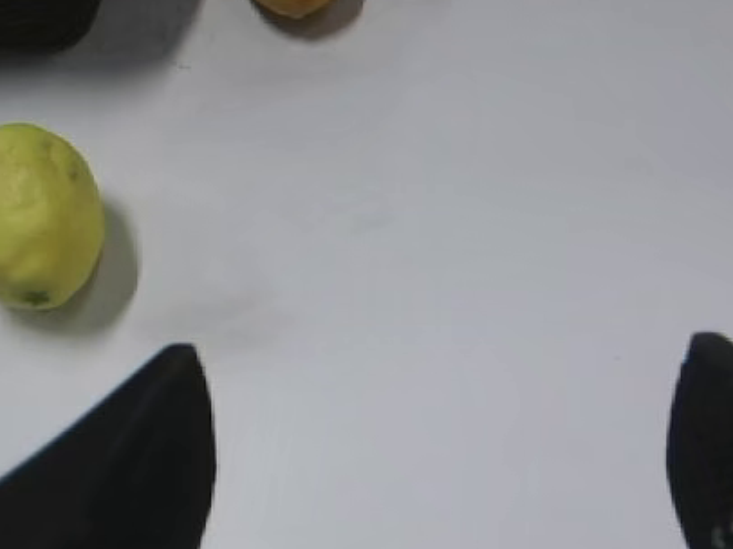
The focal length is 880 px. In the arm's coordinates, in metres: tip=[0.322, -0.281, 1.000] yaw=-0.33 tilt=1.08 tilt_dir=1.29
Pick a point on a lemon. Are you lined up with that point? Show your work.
Lemon: at (22, 215)
Where the gripper would land if lowered vertically: below the picture
Error right in the picture ≈ -0.184 m
Error up in the picture ≈ 0.176 m
Picture right, in the arm's axes = (cos(yaw), sin(yaw)) = (cos(-0.33), sin(-0.33)) = (0.946, -0.324)
Picture up, in the arm's axes = (-sin(yaw), cos(yaw)) = (0.324, 0.946)
Move = error right × picture right + error up × picture up = -0.184 × (0.946, -0.324) + 0.176 × (0.324, 0.946) = (-0.117, 0.226) m
Target = tip + move = (0.322, -0.281) + (-0.117, 0.226) = (0.205, -0.055) m
Distance to move = √((-0.117)² + 0.226²) = 0.254 m
Lined up (within 0.02 m)? 0.254 ≥ 0.02, so no
